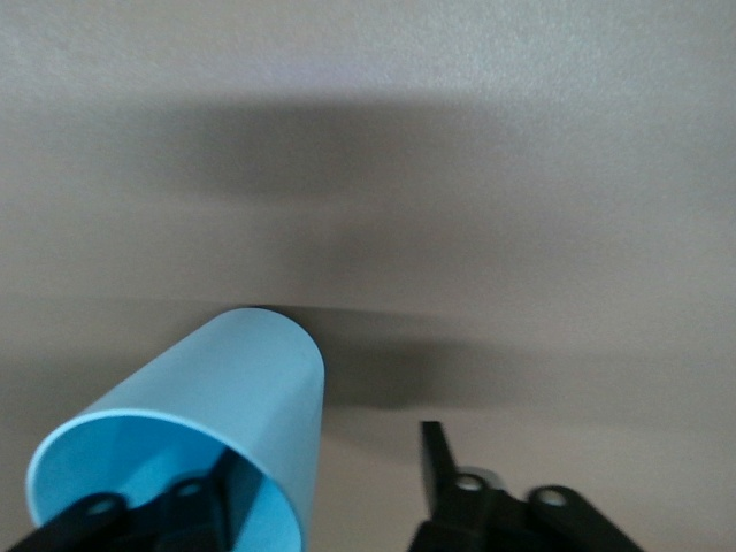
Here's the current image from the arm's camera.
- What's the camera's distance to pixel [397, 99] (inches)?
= 6.2
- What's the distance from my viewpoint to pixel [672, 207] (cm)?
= 16.3
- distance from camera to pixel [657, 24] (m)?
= 0.142
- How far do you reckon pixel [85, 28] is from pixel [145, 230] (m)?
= 0.075
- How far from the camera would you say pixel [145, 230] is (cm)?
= 18.4
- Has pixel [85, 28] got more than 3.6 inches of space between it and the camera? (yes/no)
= yes
